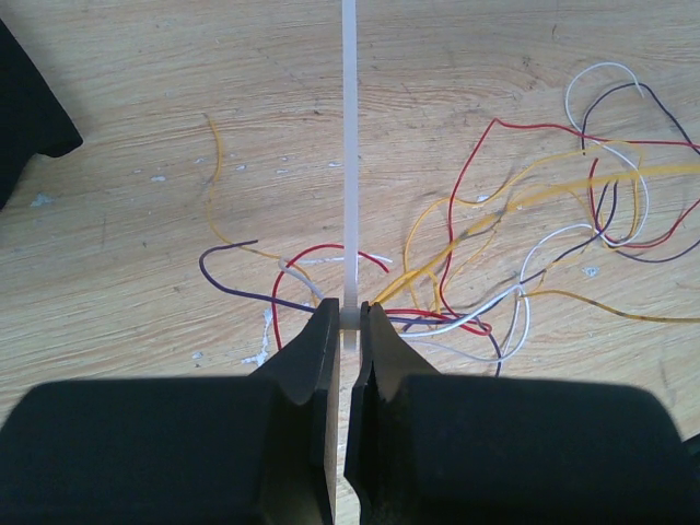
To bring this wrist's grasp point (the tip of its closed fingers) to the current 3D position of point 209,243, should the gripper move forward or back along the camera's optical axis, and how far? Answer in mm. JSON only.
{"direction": "forward", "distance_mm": 127}

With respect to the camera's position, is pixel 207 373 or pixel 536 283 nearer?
pixel 207 373

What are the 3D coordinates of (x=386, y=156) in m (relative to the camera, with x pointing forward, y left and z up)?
(0.315, -0.027, 0.078)

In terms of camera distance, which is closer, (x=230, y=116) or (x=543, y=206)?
(x=230, y=116)

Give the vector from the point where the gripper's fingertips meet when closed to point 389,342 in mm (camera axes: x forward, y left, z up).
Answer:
(-49, -16, -1)

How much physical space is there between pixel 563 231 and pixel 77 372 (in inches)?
14.37

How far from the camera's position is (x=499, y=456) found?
0.100 feet

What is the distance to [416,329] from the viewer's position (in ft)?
1.021

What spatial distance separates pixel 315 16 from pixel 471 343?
0.267 meters

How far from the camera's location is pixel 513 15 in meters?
0.354

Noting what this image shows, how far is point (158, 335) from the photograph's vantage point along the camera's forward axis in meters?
0.265

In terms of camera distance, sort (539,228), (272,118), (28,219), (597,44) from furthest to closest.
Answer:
(597,44) → (539,228) → (272,118) → (28,219)

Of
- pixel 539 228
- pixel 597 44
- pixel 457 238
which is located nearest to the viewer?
pixel 457 238

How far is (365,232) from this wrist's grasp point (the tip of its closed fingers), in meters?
0.163

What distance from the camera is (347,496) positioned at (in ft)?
0.949

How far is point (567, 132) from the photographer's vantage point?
36.0 cm

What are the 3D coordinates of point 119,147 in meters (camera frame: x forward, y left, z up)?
(0.266, 0.145, 0.073)

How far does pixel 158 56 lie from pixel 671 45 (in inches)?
17.71

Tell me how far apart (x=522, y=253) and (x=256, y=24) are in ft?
0.855

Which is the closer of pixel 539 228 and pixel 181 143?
pixel 181 143

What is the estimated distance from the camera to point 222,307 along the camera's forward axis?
0.906ft

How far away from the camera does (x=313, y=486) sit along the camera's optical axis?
0.237 ft

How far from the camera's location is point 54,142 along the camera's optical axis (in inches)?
9.32

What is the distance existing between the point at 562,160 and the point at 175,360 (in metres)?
0.336

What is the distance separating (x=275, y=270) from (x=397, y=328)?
9.6 centimetres

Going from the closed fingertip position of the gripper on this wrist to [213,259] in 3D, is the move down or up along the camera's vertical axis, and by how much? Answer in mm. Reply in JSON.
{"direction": "up", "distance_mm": 21}

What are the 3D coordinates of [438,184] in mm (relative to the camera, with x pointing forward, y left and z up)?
(324, -66, 60)
